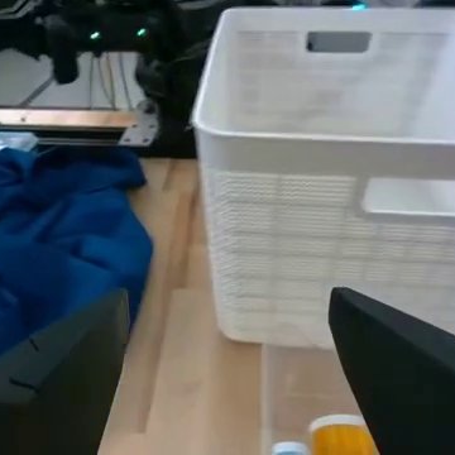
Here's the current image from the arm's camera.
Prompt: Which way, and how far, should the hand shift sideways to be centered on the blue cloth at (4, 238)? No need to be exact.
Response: 19 centimeters to the left

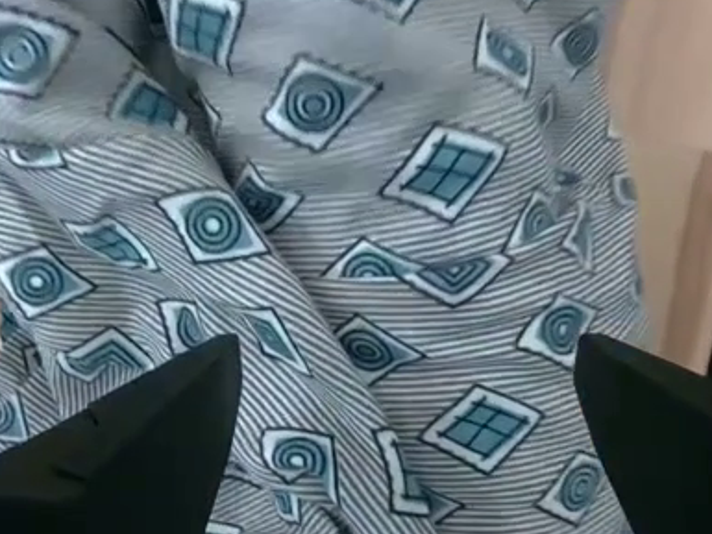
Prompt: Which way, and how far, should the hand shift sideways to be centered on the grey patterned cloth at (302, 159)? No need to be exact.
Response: 2 centimeters to the left

